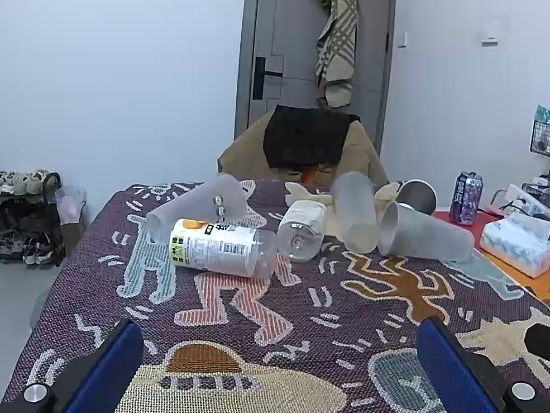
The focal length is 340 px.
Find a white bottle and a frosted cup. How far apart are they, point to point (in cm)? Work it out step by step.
White bottle: pixel (301, 228), depth ≈ 46.8 cm
Frosted cup: pixel (407, 233), depth ≈ 48.4 cm
Difference across the image ≈ 15.9 cm
Depth difference = 48.4 − 46.8 = 1.6 cm
Total distance = √(difference across the image² + depth difference²) = √(15.9² + 1.6²) = 16.0 cm
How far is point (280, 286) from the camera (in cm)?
42.6
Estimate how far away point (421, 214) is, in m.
0.506
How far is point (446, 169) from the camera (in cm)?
144.2
